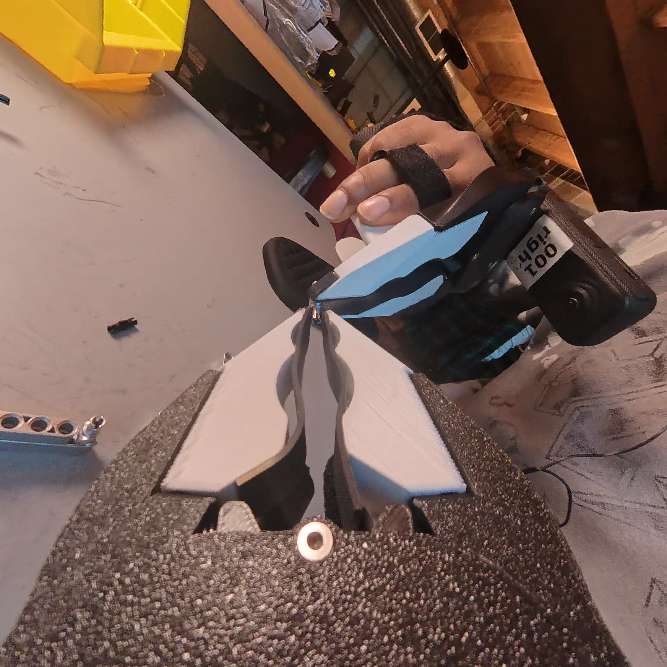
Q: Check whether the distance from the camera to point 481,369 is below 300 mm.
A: no
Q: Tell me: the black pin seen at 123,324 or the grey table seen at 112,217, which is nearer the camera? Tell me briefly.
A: The black pin is closer to the camera.
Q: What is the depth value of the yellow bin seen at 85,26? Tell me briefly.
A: Estimated at 245 mm.
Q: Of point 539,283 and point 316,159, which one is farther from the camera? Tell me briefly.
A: Point 316,159 is further.
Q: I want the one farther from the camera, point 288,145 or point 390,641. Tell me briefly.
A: Farther: point 288,145
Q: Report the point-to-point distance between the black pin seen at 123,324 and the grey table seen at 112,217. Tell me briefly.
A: Estimated: 104 mm.
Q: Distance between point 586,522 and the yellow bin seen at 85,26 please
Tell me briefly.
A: That's roughly 522 mm.
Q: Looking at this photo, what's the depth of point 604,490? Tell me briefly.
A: Roughly 210 mm.
